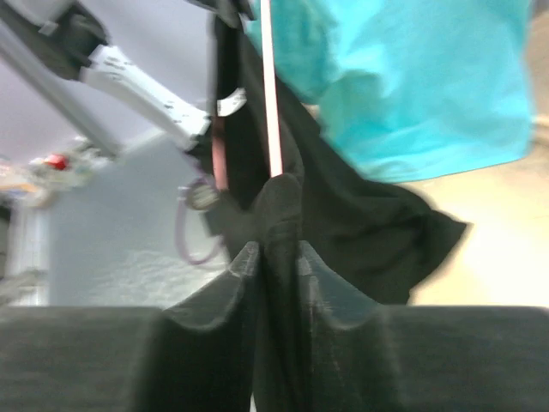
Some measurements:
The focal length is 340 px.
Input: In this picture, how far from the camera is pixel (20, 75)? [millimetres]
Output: Approximately 677 mm.
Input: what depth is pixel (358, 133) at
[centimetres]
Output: Approximately 63.0 cm.
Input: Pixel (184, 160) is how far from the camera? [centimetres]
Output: Approximately 79.5 cm.
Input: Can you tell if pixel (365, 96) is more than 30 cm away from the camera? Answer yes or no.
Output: Yes.
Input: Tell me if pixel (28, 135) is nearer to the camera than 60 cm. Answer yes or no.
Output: No.
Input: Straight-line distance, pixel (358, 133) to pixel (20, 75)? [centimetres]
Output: Approximately 69.1 cm.
